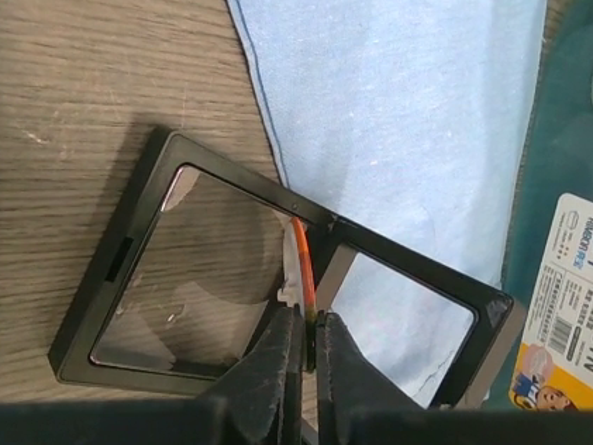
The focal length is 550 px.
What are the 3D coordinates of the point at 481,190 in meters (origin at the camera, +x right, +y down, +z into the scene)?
(0.081, -0.014, 0.240)

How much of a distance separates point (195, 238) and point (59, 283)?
0.037m

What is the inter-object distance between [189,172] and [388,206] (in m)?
0.088

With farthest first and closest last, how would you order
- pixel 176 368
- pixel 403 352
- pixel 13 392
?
pixel 403 352, pixel 176 368, pixel 13 392

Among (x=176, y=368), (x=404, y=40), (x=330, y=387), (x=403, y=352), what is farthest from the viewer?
(x=403, y=352)

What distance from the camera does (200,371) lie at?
0.171 meters

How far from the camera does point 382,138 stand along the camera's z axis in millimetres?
194

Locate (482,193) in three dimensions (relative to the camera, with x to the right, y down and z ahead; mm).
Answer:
(82, -13, 241)

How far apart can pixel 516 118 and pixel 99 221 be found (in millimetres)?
184

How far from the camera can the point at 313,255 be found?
0.177m

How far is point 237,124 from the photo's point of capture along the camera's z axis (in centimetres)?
15.9

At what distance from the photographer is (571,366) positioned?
9.87 inches

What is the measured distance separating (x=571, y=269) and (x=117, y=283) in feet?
0.649

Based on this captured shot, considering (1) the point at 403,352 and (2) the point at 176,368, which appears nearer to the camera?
(2) the point at 176,368

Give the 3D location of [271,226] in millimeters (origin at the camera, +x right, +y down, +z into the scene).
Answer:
(-8, 1, 172)

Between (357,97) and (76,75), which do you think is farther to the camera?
(357,97)

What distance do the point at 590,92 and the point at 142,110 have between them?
208mm

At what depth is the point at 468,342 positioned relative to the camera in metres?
0.127

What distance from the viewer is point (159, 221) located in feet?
0.475

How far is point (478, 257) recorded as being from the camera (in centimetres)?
25.6

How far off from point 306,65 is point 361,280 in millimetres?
79

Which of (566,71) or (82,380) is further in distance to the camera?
(566,71)

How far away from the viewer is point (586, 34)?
0.828 ft
